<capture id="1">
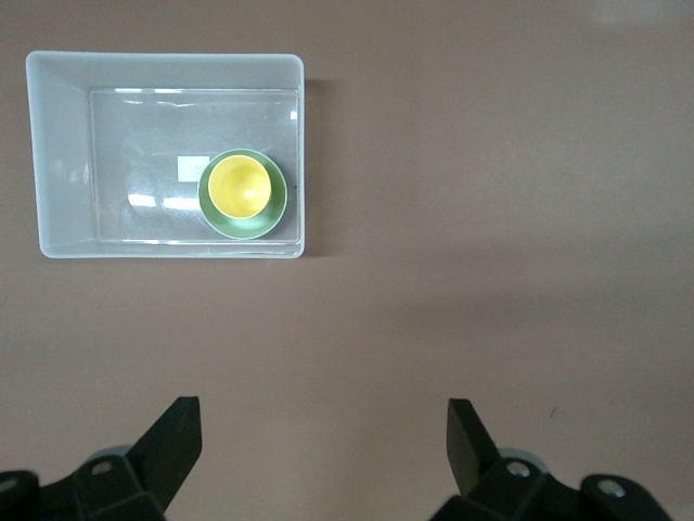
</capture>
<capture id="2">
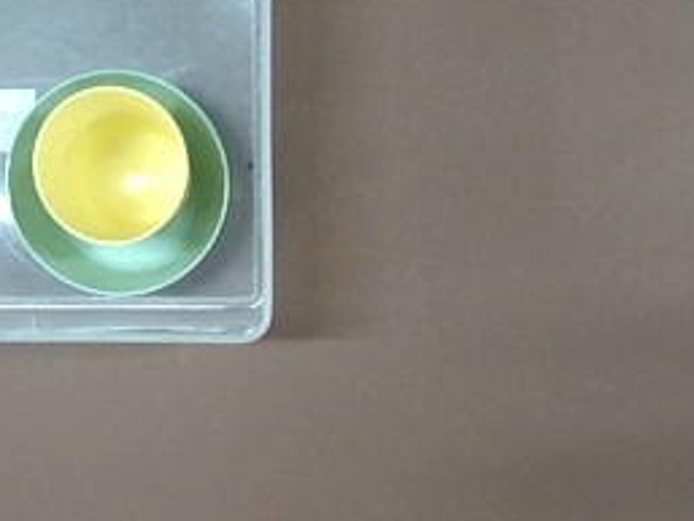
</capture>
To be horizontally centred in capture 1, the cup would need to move right.
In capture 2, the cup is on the left.
